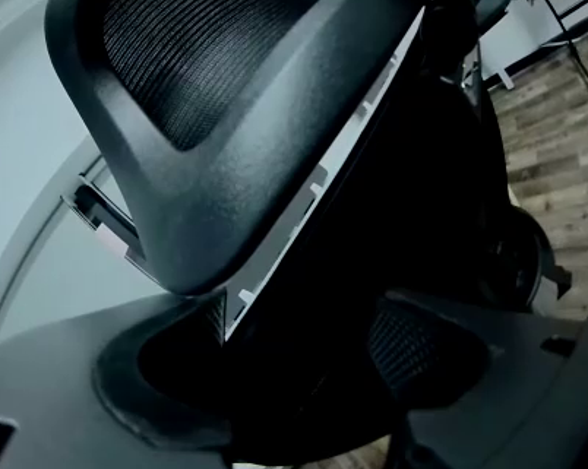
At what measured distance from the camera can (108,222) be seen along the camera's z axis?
97.7cm

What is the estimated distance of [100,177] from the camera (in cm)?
93.1

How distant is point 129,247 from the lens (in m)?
1.016

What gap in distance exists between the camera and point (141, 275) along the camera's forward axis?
98.6 centimetres

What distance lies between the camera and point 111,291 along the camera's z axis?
933 millimetres

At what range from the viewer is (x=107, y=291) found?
92.5 centimetres

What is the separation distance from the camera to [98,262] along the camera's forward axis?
2.992 ft
